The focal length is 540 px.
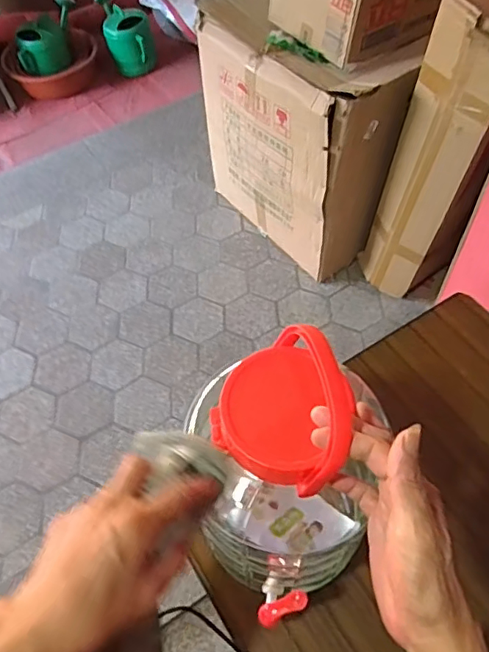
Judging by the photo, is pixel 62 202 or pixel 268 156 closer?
pixel 268 156

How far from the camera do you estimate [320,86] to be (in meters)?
1.328

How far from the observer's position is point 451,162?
1289mm

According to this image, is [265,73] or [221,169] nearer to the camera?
[265,73]

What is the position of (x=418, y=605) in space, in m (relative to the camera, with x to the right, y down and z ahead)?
(0.104, 0.166, 0.322)

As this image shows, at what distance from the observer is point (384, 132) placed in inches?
54.77

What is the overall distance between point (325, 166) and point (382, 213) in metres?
0.265

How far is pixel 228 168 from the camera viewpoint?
190.8cm

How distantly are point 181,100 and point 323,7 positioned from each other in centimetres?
127.6

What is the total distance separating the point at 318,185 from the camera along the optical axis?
150.7 centimetres

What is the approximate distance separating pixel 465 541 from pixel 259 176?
4.404 feet

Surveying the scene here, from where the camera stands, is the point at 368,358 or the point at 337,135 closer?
the point at 368,358

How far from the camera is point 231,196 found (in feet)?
6.605

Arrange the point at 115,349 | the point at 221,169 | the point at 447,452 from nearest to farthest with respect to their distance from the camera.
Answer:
the point at 447,452 → the point at 115,349 → the point at 221,169

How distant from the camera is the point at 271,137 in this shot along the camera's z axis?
156.6cm

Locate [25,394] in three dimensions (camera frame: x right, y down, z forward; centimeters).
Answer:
(-67.8, 21.0, 163.8)

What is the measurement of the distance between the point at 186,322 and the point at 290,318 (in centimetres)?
34.4

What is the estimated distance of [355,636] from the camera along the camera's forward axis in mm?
614

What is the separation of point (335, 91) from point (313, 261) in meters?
0.581

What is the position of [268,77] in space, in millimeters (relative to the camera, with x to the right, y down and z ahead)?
(64, -664, 1429)

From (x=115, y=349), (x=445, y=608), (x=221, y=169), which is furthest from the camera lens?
(x=221, y=169)

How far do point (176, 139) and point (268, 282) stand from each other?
34.56 inches

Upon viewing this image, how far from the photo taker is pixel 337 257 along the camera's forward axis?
1.789 meters
